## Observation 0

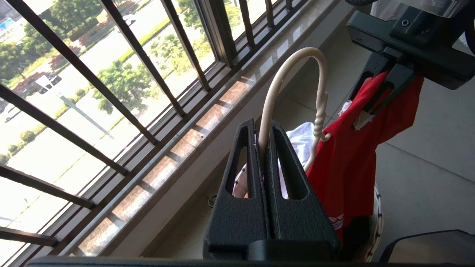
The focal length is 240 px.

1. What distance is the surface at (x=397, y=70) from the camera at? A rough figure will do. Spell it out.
two hundred thirty-one millimetres
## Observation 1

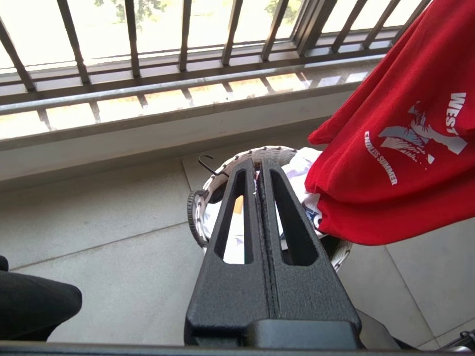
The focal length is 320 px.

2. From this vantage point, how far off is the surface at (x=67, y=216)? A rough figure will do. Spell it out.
nine hundred ninety-two millimetres
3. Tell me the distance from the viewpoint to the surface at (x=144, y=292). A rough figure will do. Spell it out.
nine hundred thirty-three millimetres
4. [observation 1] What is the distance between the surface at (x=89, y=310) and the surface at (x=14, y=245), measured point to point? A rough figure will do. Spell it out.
three hundred three millimetres
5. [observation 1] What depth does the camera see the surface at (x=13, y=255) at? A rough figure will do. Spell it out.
nine hundred thirteen millimetres
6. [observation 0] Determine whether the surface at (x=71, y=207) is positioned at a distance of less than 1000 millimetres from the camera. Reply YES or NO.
YES
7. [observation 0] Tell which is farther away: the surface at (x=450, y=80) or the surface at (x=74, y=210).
the surface at (x=74, y=210)
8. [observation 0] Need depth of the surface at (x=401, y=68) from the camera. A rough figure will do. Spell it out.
two hundred twenty-nine millimetres
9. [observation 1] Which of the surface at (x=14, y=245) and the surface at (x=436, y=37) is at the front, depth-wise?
the surface at (x=436, y=37)
